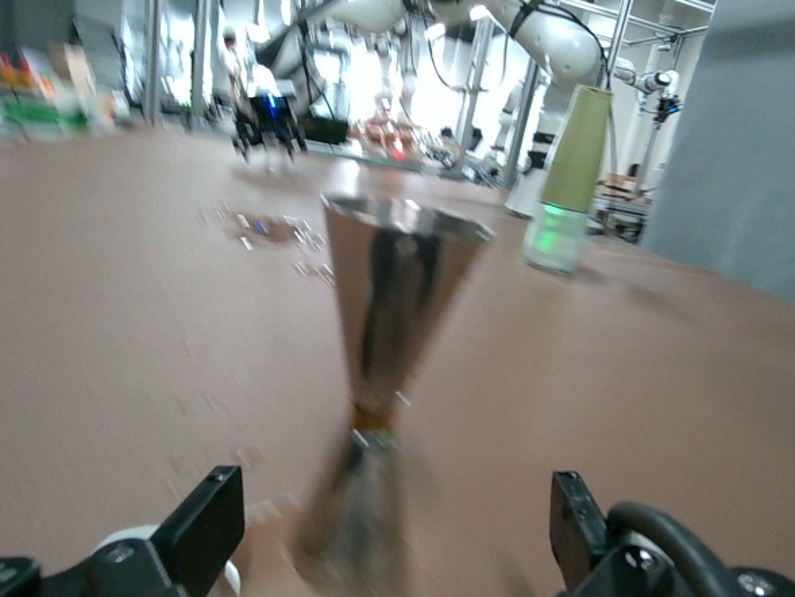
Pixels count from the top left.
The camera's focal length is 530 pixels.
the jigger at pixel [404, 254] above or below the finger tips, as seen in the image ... above
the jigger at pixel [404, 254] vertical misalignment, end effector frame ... up by 0.08 meters
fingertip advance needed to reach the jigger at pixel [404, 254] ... 0.03 meters
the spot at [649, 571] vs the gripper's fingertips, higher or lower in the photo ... lower
